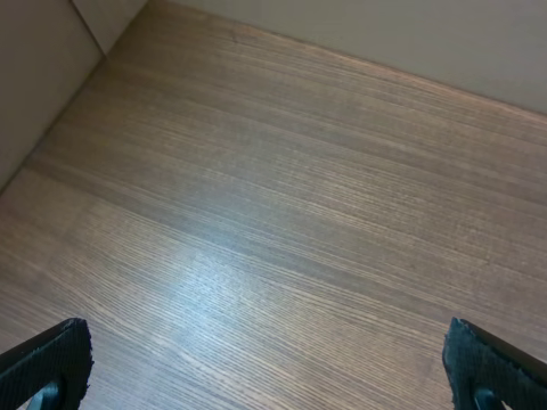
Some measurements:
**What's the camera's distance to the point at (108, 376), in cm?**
about 32.9cm

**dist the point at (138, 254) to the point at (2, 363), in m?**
about 0.314m

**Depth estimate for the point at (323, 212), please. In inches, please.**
about 14.6in

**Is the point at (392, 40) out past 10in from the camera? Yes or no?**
yes

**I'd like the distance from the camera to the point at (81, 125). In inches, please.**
about 17.1in

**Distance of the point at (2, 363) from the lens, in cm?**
about 6.7cm

